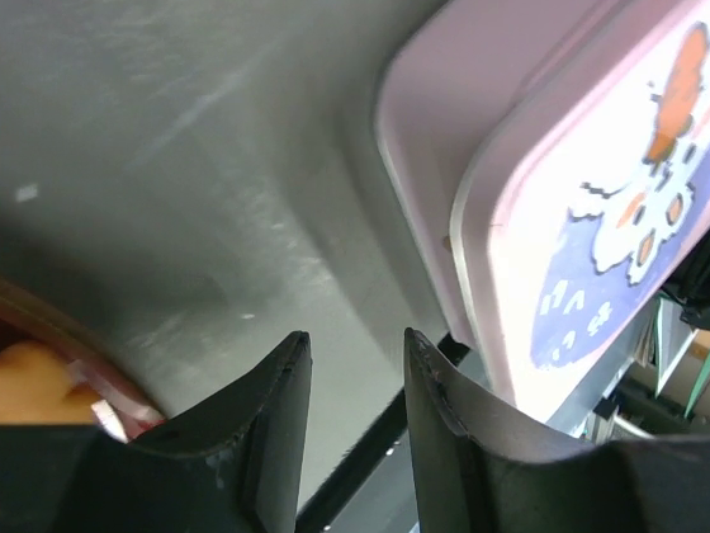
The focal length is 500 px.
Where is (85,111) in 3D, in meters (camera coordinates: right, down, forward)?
(-0.053, -0.031, 0.097)

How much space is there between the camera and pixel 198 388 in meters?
0.15

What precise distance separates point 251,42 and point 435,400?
0.293 ft

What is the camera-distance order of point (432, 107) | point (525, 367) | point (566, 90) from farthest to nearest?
point (525, 367) > point (432, 107) > point (566, 90)

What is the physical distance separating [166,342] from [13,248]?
1.89 inches

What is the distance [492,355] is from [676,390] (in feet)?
15.08

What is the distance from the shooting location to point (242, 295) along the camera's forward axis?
0.488 ft

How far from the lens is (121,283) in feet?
0.39

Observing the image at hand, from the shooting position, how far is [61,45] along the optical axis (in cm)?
9.0

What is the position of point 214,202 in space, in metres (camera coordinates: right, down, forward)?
(-0.036, -0.016, 0.128)

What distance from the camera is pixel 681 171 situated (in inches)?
7.70

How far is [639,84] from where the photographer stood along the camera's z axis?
0.416 ft

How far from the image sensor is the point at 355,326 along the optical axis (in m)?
0.20

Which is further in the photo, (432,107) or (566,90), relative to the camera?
(432,107)

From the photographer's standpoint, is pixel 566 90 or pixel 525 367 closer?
pixel 566 90

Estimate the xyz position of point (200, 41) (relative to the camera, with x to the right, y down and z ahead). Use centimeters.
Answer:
(-3.3, -4.9, 10.7)

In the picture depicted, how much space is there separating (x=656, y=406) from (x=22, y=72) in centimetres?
466.6

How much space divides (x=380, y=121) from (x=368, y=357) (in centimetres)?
10.7

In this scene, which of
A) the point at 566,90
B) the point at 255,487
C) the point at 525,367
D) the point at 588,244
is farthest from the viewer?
the point at 525,367

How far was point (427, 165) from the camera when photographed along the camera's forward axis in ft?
0.48

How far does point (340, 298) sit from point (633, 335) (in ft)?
2.09

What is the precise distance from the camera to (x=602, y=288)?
0.20 metres
